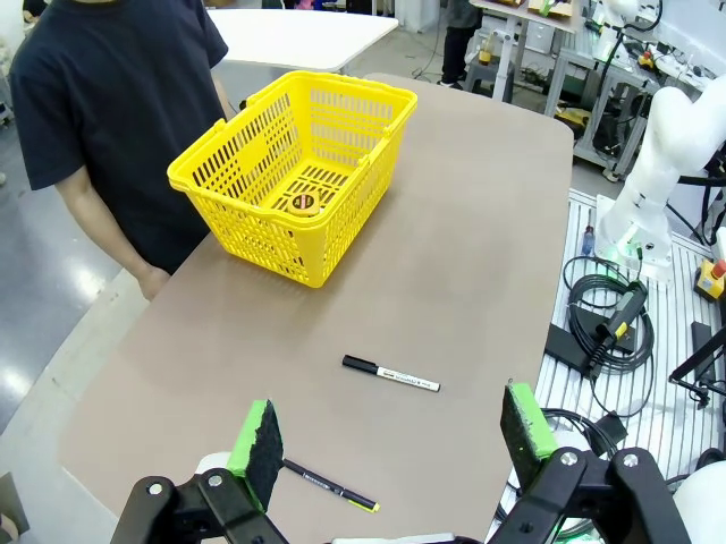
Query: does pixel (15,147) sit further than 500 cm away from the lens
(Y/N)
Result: N
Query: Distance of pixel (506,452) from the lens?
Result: approx. 48.3 cm
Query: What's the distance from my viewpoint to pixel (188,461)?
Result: approx. 47.3 cm
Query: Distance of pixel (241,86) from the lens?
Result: approx. 260.5 cm
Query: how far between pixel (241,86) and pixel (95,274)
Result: approx. 164.6 cm
